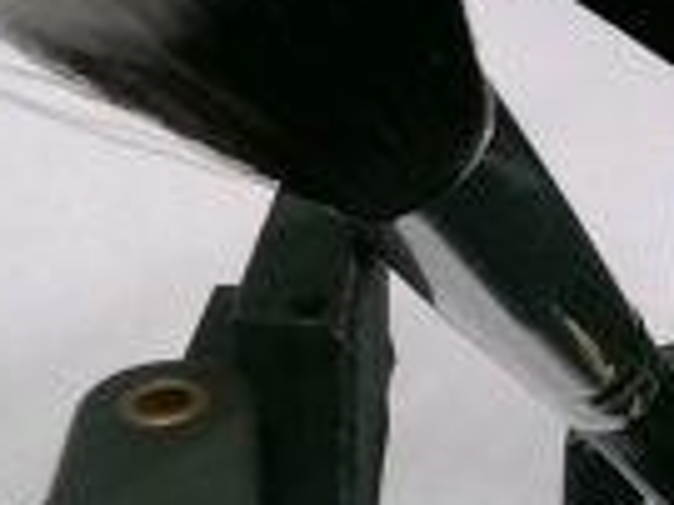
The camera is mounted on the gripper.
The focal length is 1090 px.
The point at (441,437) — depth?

Roughly 0.272 meters.

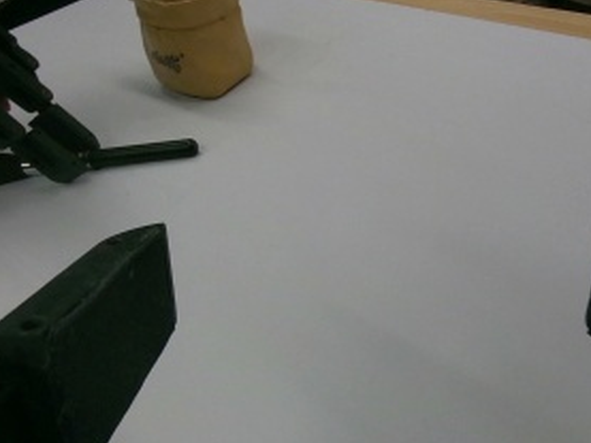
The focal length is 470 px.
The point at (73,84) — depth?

Roughly 0.427 meters.

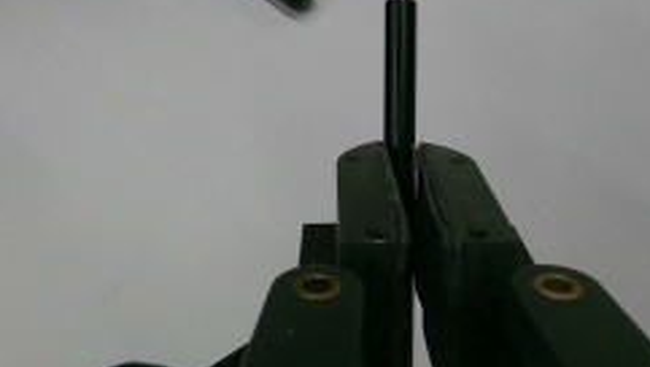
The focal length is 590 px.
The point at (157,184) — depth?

Roughly 0.203 meters.

